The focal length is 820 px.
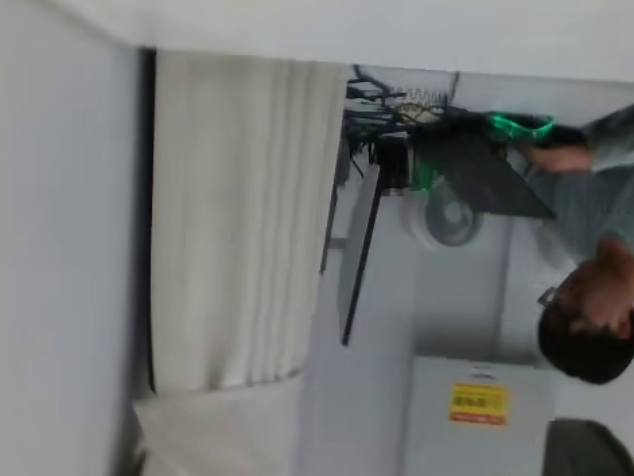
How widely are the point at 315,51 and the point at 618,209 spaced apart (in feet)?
4.39

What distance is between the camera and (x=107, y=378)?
30.92 inches

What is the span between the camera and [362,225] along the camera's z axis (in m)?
1.85

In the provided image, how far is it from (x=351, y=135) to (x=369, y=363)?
5.134 ft

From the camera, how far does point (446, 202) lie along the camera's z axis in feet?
10.60

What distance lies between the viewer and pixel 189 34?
25.74 inches

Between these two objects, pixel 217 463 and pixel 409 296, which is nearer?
pixel 217 463

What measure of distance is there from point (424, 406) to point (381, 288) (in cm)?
53.3

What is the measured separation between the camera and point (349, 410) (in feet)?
11.45

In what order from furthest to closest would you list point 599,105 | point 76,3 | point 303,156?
point 599,105, point 303,156, point 76,3

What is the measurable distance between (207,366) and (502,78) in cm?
68.3

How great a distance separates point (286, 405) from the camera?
35.03 inches

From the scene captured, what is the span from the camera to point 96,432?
77.6 cm

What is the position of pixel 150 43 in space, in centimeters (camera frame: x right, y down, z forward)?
(-14.3, -16.7, 70.9)

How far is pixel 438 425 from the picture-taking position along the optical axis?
3446 mm

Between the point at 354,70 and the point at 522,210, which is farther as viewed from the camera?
the point at 522,210

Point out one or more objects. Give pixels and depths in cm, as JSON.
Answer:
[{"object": "curtain", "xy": [237, 330], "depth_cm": 82.9}, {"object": "person", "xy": [621, 262], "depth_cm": 183.9}]

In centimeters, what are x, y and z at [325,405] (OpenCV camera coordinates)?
(3.5, 72.0, 349.7)
